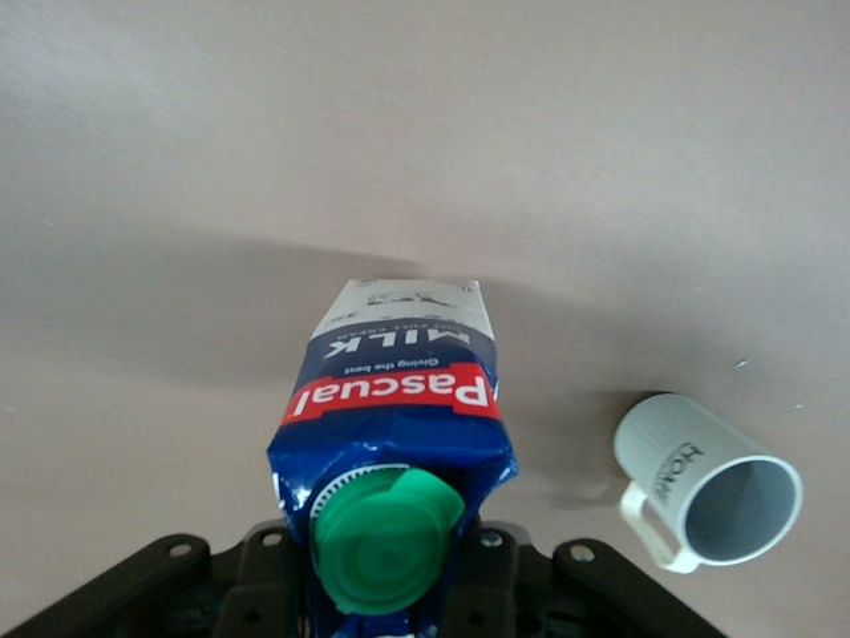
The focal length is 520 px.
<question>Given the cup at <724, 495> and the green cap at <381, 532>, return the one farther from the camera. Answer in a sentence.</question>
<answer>For the cup at <724, 495> versus the green cap at <381, 532>, the deeper object is the cup.</answer>
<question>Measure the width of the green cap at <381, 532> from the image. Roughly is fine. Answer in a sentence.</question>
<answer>To grasp the green cap at <381, 532>, the gripper must open about 0.03 meters.</answer>
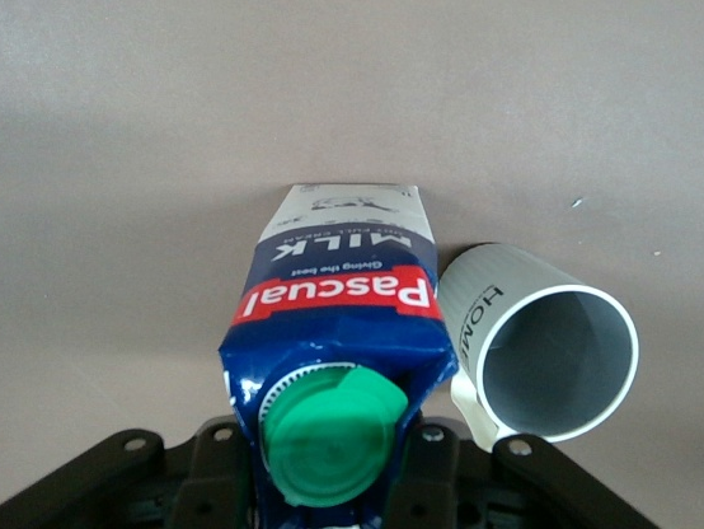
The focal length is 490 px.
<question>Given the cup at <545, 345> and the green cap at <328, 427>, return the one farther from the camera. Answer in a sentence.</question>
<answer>For the cup at <545, 345> versus the green cap at <328, 427>, the deeper object is the cup.</answer>
